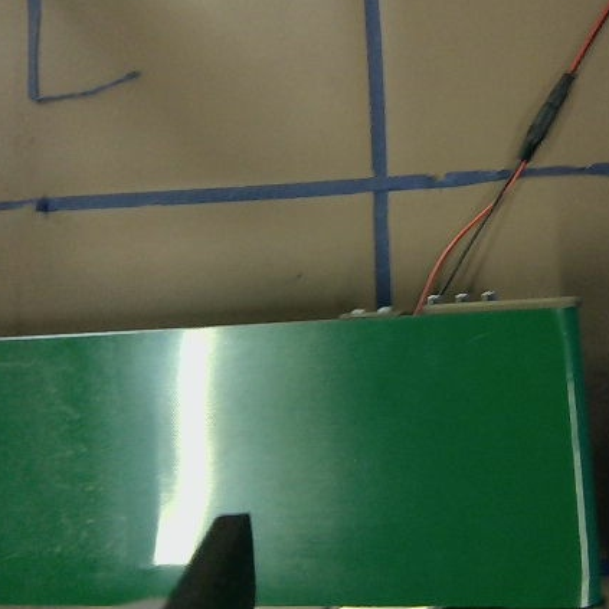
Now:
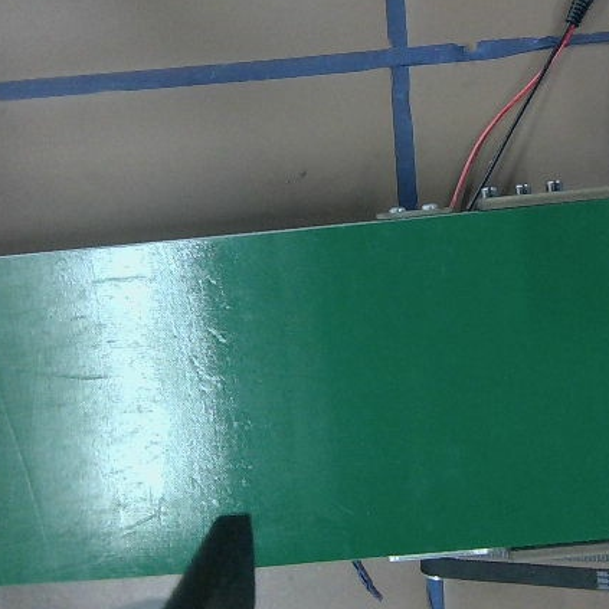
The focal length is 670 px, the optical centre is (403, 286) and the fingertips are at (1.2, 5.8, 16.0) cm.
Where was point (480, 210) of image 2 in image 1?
[424, 315]
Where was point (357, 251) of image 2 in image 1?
[323, 344]
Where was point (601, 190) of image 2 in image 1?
[528, 302]
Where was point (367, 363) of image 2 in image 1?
[331, 438]
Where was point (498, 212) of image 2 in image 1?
[440, 316]
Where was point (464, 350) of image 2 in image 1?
[411, 431]
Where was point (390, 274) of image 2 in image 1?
[351, 364]
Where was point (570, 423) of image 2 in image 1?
[501, 503]
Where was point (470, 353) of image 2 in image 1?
[416, 434]
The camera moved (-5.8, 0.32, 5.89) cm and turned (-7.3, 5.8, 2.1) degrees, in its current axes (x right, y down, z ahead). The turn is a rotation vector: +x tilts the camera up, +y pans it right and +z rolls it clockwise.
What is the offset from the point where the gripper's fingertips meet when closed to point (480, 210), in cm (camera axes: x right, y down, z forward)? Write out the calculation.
Match in image 1: (424, 315)
Lens distortion: small
With the camera's turn undone = (424, 315) rotated by (7.3, -5.8, -2.1) degrees = (355, 230)
Parallax in x = 355 - 480 = -125 px
Pixels from centre = 355 - 403 = -48 px
Depth = (focal length · move right - pixels from centre · move ahead) / parallax = (670 · (-5.8) - (-48) · 5.89) / (-125) = (-3886 - (-282.72)) / (-125) = -3603.28 / (-125) = 28.8 cm
Right of the camera = (x - centre x) · depth / focal length = (480 - 403) · 28.8 / 670 = 3.3 cm
Down from the camera = (y - centre y) · depth / focal length = (210 - 286) · 28.8 / 670 = -3.3 cm
From the fingertips = (right, down, depth) - fingertips = (3.3, -3.3, 28.8) - (1.2, 5.8, 16.0) = (2.1, -9.1, 12.8) cm
Between the fingers? no
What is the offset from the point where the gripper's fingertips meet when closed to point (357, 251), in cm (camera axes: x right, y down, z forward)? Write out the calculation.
Match in image 1: (323, 344)
Lens distortion: small
With the camera's turn undone = (323, 344) rotated by (7.3, -5.8, -2.1) degrees = (254, 263)
Parallax in x = 254 - 357 = -103 px
Pixels from centre = 254 - 403 = -149 px
Depth = (focal length · move right - pixels from centre · move ahead) / parallax = (670 · (-5.8) - (-149) · 5.89) / (-103) = (-3886 - (-877.61)) / (-103) = -3008.39 / (-103) = 29.2 cm
Right of the camera = (x - centre x) · depth / focal length = (357 - 403) · 29.2 / 670 = -2.0 cm
Down from the camera = (y - centre y) · depth / focal length = (251 - 286) · 29.2 / 670 = -1.5 cm
From the fingertips = (right, down, depth) - fingertips = (-2.0, -1.5, 29.2) - (1.2, 5.8, 16.0) = (-3.2, -7.3, 13.2) cm
Between the fingers? no
